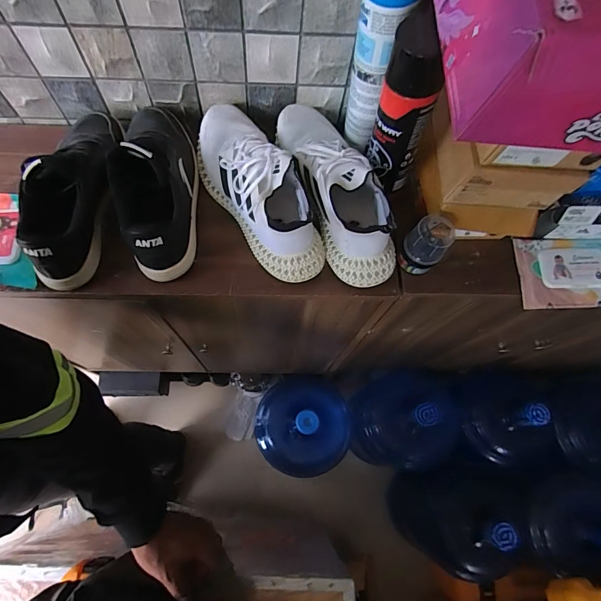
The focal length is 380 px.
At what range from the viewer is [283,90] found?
23.26 inches

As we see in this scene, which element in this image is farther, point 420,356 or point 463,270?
point 420,356

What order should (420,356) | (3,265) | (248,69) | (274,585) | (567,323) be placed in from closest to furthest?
(3,265)
(248,69)
(274,585)
(567,323)
(420,356)

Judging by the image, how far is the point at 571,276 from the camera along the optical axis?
578 millimetres

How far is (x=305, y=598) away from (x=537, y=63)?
0.813 m

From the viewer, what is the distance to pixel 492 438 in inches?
40.39

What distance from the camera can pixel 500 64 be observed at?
0.296 metres

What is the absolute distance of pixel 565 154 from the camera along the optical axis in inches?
17.08

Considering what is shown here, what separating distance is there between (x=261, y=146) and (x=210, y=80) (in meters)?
0.155

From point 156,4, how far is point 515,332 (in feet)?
2.643

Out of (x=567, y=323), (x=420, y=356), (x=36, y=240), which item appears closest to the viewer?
(x=36, y=240)

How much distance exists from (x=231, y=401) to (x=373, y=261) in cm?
94.9

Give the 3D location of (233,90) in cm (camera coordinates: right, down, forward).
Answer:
(-10.5, -32.1, 59.0)

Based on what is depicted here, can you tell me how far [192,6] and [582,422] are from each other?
127.4cm

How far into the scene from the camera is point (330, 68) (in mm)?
558

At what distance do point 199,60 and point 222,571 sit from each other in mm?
762

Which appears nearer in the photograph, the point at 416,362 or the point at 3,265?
the point at 3,265

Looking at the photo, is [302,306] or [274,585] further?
[274,585]

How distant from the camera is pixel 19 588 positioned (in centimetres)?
62.8

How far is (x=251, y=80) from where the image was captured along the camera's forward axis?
575 mm

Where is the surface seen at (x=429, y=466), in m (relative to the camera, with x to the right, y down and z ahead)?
(0.331, 0.434, 0.983)

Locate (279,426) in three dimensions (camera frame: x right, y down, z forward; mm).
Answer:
(-60, 341, 1000)

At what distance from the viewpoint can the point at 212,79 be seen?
0.571 m
